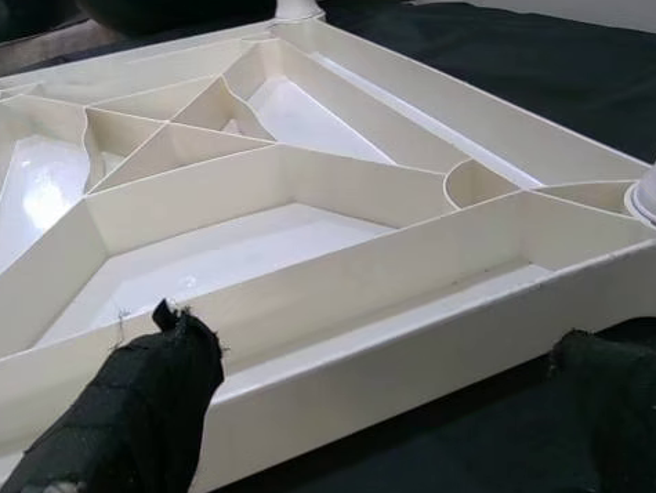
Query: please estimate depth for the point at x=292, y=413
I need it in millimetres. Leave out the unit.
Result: 146
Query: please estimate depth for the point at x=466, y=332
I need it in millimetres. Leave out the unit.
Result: 151
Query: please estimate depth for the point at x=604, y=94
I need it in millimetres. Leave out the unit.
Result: 348
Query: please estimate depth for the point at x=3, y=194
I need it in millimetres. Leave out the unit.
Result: 333
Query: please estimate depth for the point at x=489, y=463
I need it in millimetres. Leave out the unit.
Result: 143
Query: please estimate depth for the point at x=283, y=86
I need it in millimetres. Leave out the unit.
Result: 452
